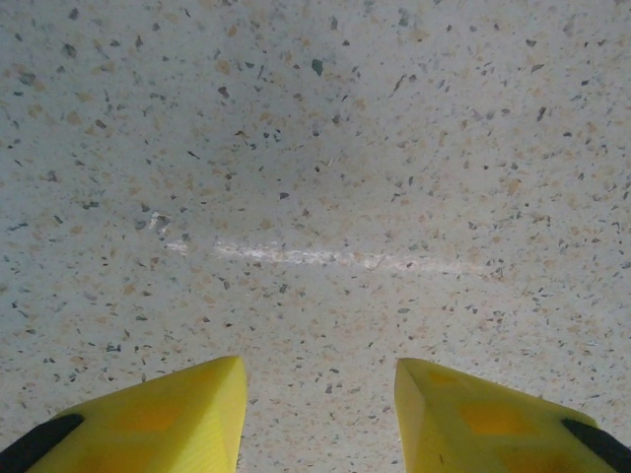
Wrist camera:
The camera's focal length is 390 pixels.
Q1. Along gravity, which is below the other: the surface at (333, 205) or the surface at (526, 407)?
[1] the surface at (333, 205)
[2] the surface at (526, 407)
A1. [1]

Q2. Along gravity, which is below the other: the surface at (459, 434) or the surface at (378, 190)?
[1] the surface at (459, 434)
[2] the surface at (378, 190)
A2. [2]

